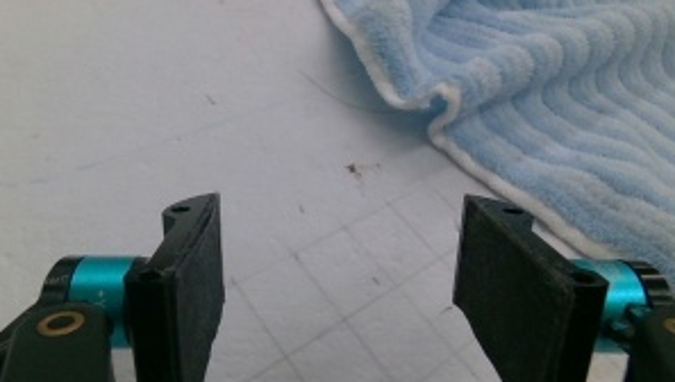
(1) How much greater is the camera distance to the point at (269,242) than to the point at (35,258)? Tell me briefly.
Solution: The point at (269,242) is farther by 2.3 cm.
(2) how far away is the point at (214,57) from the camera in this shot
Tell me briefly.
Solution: The depth is 19.6 cm.
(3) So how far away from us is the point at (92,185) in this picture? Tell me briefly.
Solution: Roughly 14.0 cm from the viewpoint.
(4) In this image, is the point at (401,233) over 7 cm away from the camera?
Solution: Yes
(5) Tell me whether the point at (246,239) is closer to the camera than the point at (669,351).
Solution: No
